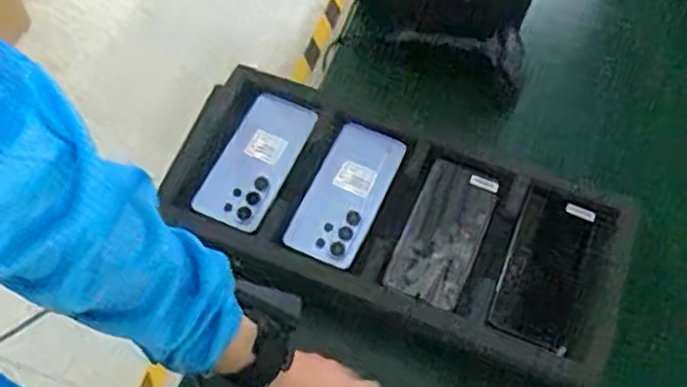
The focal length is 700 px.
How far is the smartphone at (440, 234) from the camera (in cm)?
76.0
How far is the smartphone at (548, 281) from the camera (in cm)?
73.9
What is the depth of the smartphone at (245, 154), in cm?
79.0
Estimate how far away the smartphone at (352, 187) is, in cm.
77.8
